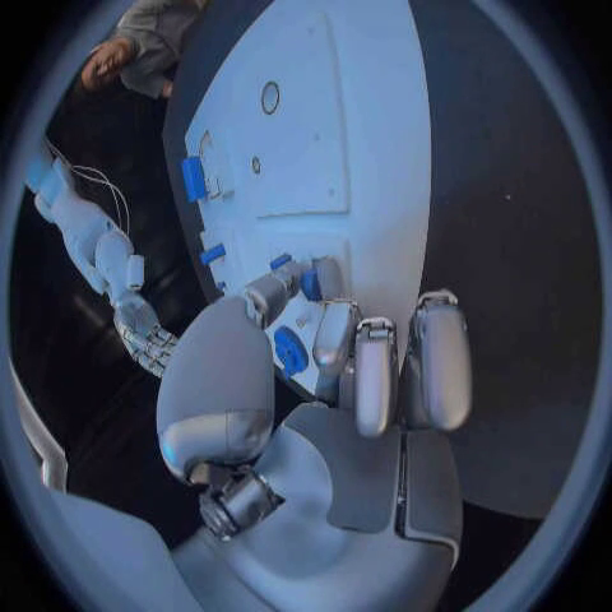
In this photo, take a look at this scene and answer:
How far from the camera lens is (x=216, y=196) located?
188 mm

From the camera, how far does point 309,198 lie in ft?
0.386

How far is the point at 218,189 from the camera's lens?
0.579 ft

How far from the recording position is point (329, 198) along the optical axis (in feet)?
0.353

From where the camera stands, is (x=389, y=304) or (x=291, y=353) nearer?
(x=389, y=304)

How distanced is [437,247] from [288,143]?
0.388 ft

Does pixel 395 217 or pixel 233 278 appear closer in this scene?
pixel 395 217

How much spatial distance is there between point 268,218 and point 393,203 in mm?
122

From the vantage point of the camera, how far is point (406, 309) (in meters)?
0.111

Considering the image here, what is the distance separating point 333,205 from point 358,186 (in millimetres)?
20

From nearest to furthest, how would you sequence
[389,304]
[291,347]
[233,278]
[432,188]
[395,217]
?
[432,188] < [395,217] < [389,304] < [291,347] < [233,278]

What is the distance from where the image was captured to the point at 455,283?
8.3 cm

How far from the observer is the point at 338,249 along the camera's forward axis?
0.401ft

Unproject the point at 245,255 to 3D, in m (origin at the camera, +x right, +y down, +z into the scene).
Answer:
(-0.084, -0.058, 0.221)

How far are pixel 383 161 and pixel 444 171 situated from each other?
35 mm

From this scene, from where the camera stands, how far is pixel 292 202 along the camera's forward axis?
13.0 cm

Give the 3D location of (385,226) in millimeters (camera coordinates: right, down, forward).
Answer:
(49, -42, 98)

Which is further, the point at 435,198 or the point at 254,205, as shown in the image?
the point at 254,205

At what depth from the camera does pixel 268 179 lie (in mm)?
135

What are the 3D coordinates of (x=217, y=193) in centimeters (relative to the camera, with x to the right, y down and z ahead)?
(-11.3, -11.6, 18.0)

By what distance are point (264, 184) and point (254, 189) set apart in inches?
0.76

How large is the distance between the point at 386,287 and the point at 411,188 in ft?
0.184

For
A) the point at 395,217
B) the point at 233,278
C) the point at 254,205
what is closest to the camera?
the point at 395,217
